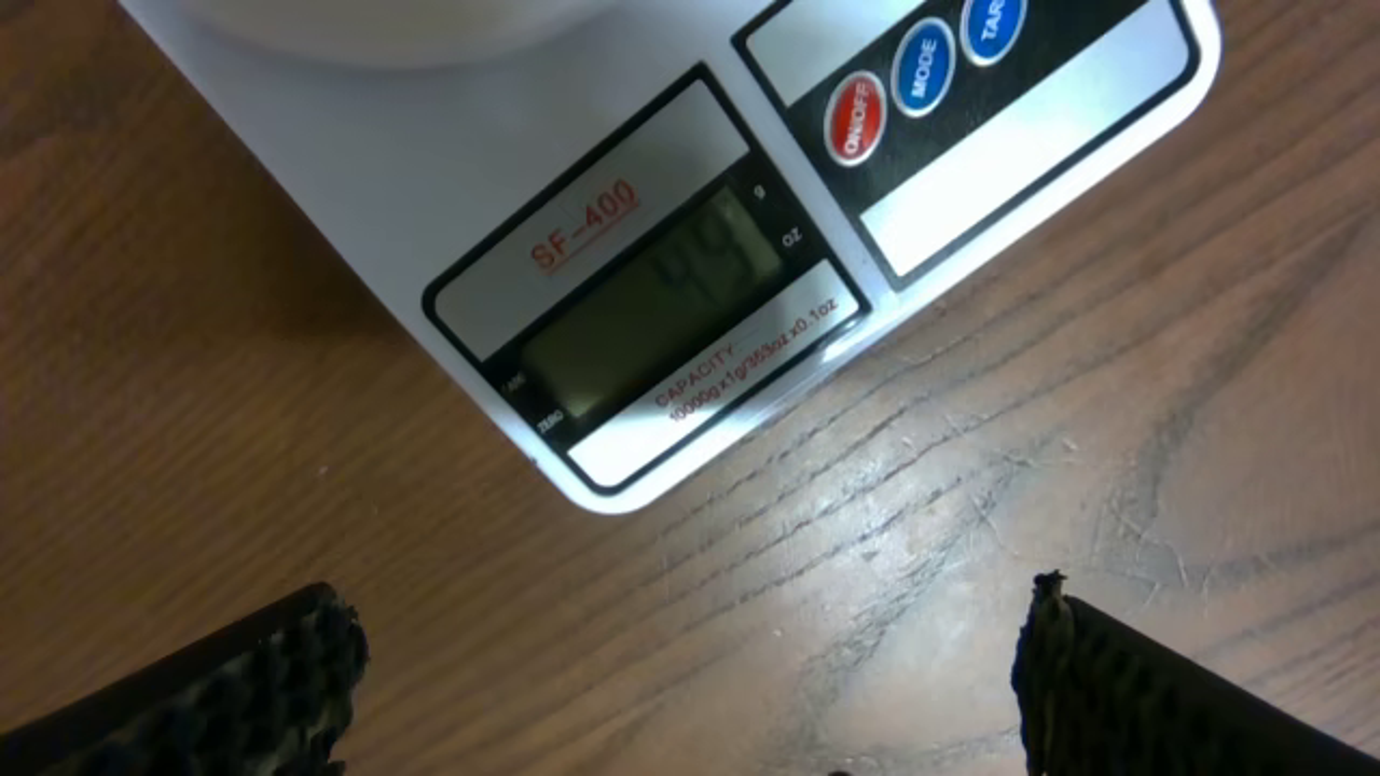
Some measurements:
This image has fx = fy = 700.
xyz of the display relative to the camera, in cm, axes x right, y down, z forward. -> (-0.4, -1.7, 13.5)
